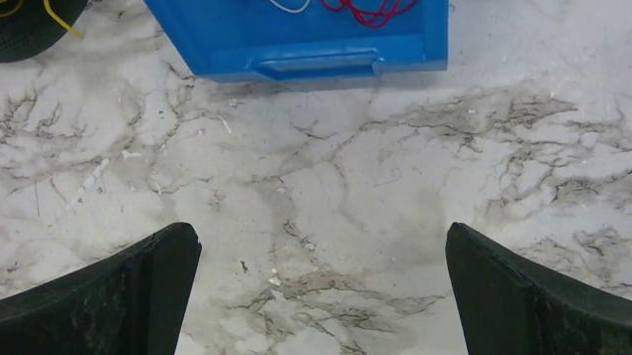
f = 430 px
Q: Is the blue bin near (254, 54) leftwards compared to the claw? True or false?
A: true
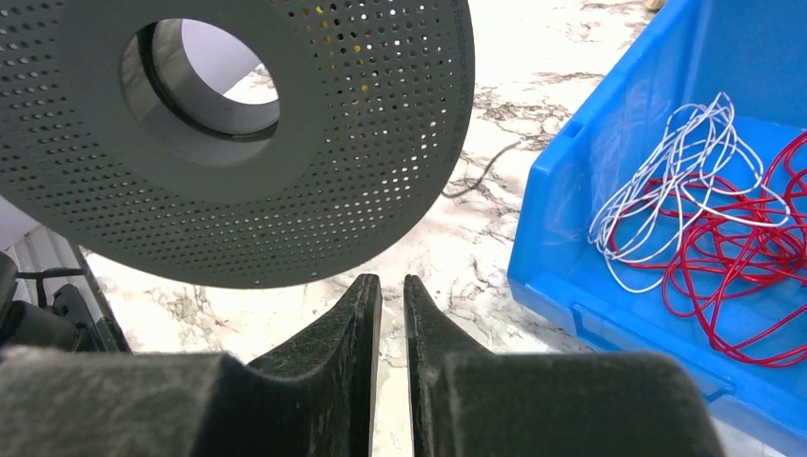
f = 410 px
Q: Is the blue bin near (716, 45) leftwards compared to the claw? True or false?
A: false
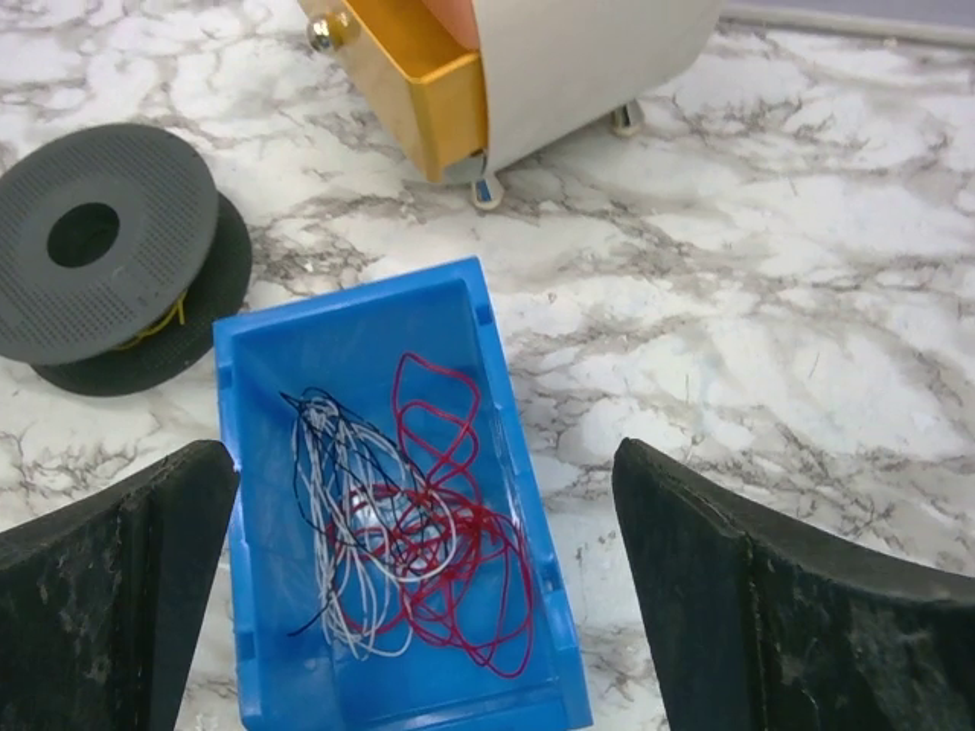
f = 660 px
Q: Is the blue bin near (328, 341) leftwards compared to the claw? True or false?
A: true
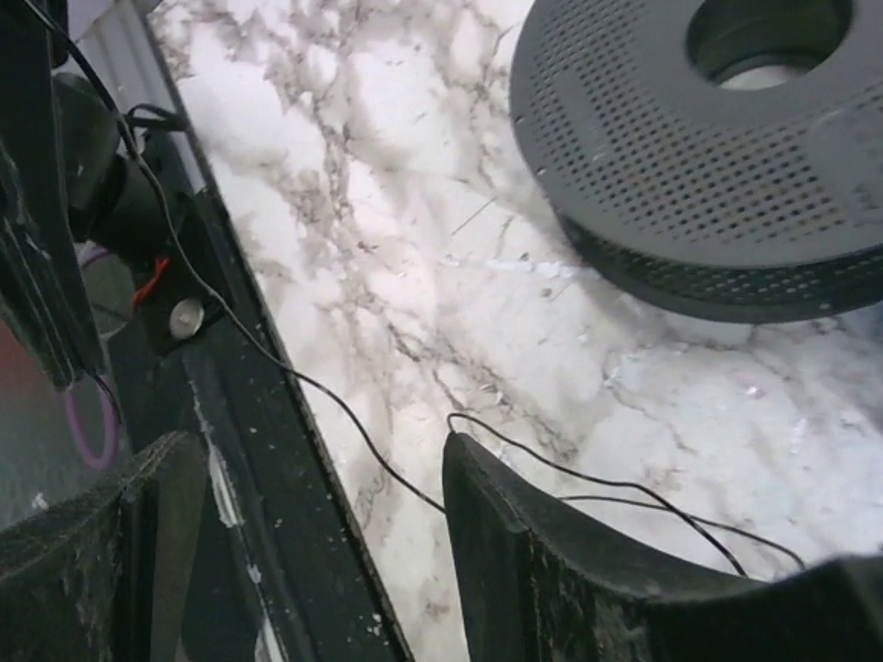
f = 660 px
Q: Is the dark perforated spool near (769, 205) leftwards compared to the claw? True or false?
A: false
